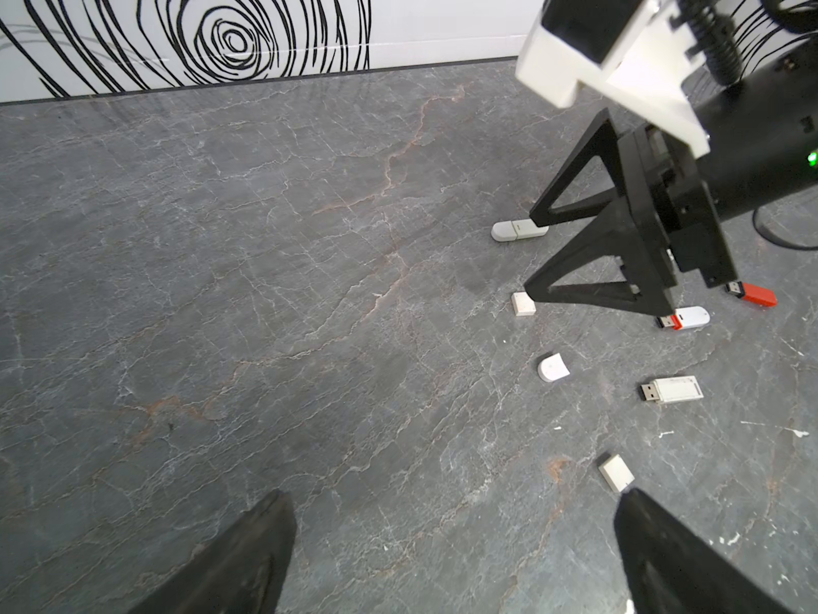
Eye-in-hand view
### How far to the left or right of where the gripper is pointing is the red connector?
31.5 centimetres right.

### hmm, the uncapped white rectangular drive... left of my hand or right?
Right.

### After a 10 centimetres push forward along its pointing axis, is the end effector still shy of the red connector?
Yes.

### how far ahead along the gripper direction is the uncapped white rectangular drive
16.1 centimetres.

